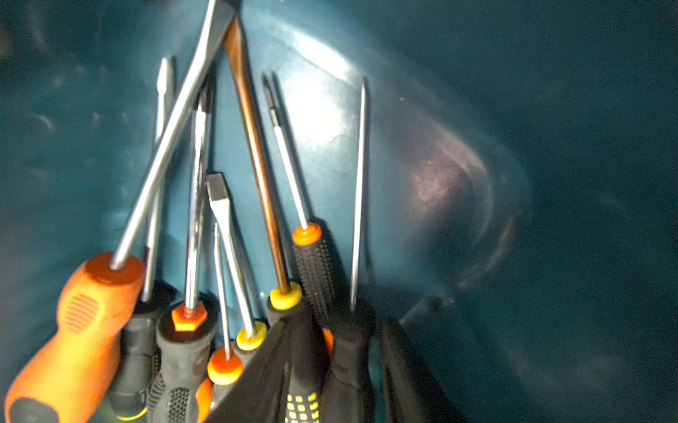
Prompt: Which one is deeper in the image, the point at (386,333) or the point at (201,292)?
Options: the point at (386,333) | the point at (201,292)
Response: the point at (201,292)

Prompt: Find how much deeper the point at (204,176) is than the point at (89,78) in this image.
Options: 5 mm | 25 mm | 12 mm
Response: 25 mm

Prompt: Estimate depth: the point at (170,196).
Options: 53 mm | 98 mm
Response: 98 mm

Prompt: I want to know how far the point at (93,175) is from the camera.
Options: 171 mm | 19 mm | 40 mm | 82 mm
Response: 82 mm

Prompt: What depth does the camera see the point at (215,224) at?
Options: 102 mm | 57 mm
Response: 102 mm

